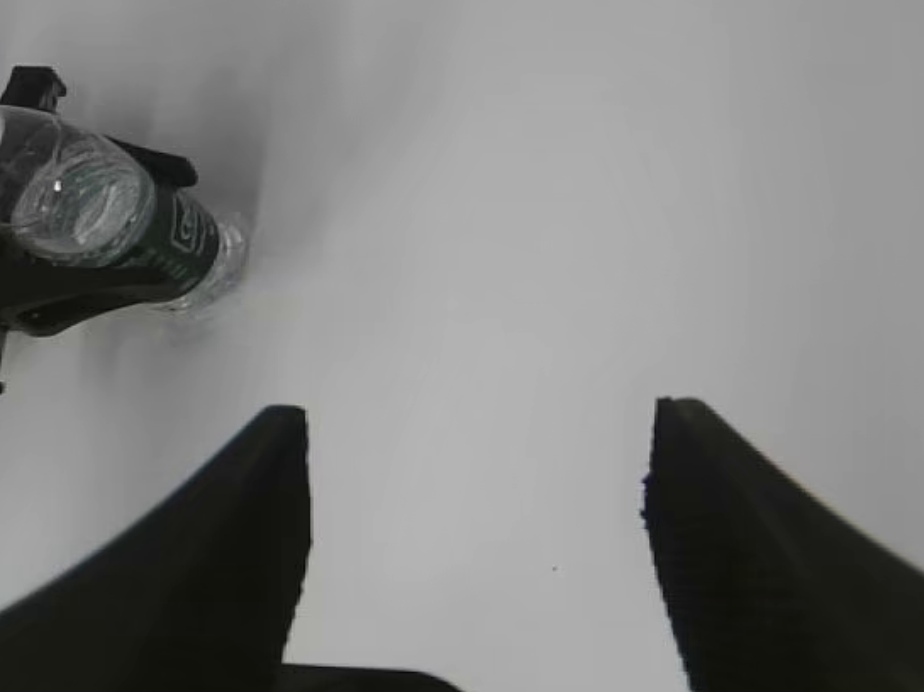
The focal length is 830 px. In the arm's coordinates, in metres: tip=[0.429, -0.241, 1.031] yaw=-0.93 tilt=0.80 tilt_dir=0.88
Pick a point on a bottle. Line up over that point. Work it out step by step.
Bottle: pixel (104, 219)
Where the gripper would land: (613, 547)
Offset right in the picture: about -0.196 m
Offset up in the picture: about 0.132 m
Picture right, in the arm's axes = (cos(yaw), sin(yaw)) = (cos(-0.93), sin(-0.93)) = (0.598, -0.802)
Picture up, in the arm's axes = (-sin(yaw), cos(yaw)) = (0.802, 0.598)
Move = offset right * picture right + offset up * picture up = -0.196 * (0.598, -0.802) + 0.132 * (0.802, 0.598) = (-0.011, 0.236) m
New position = tip + move = (0.429, -0.241) + (-0.011, 0.236) = (0.418, -0.005) m
Distance to move = sqrt((-0.011)^2 + 0.236^2) = 0.236 m
Lined up before moving (within 0.02 m)? 0.236 >= 0.02, so no
